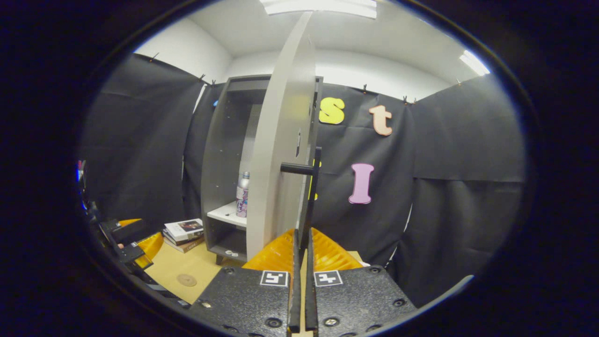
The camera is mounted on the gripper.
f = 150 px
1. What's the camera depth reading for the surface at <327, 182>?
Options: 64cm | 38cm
64cm
